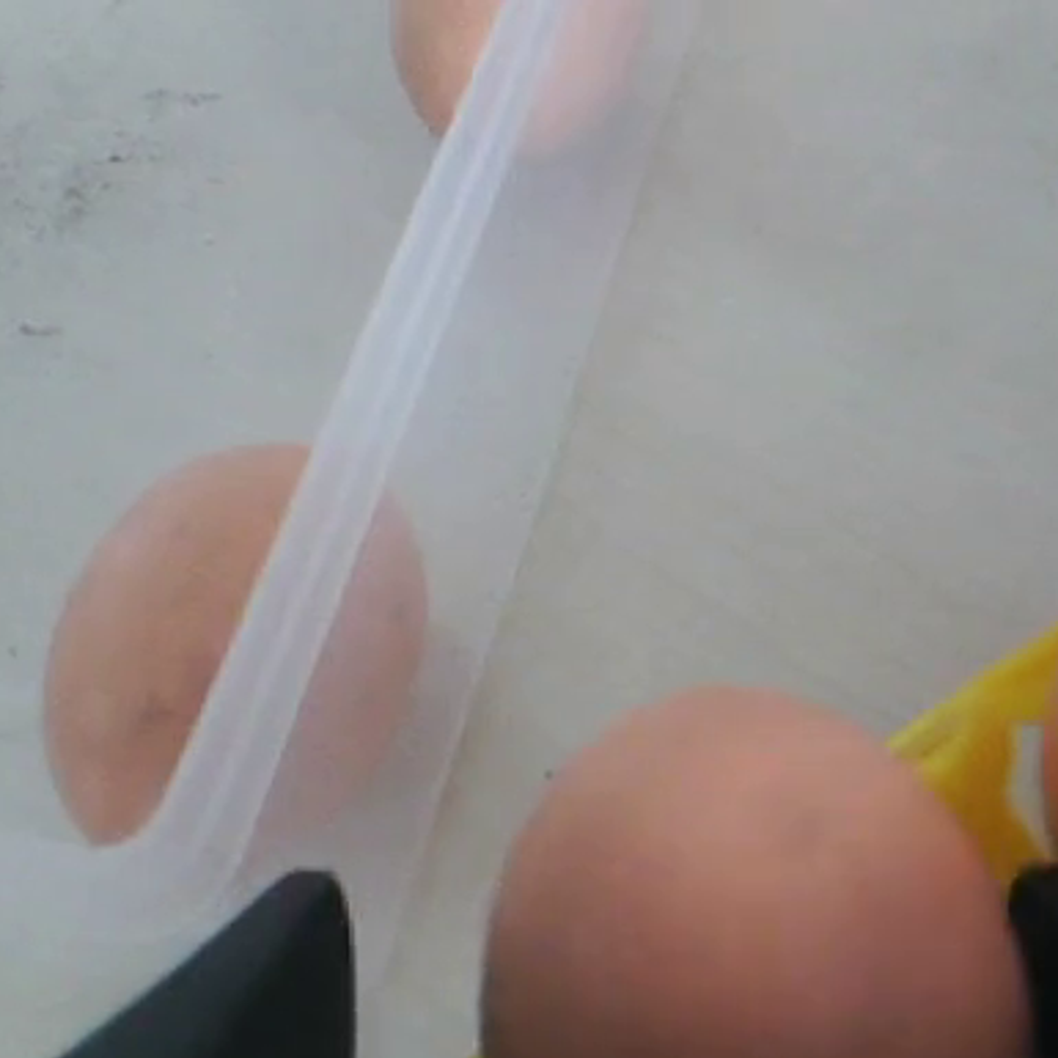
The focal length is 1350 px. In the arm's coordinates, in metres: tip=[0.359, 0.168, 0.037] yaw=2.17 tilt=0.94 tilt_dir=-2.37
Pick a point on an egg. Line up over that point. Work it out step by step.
Egg: pixel (748, 993)
Where the gripper would land: (682, 959)
Offset right in the image ≈ 0.010 m
Offset up in the image ≈ -0.010 m
Image right, in the arm's axes = (cos(yaw), sin(yaw)) = (cos(2.17), sin(2.17)) = (-0.564, 0.826)
Image up, in the arm's axes = (-sin(yaw), cos(yaw)) = (-0.826, -0.564)
Move = offset right * image right + offset up * image up = 0.010 * (-0.564, 0.826) + (-0.010) * (-0.826, -0.564) = (0.003, 0.014) m
New position = tip + move = (0.359, 0.168) + (0.003, 0.014) = (0.362, 0.182) m
Distance to move = sqrt(0.003^2 + 0.014^2) = 0.014 m
Already lined up (within 0.02 m)? 0.014 < 0.02, so yes
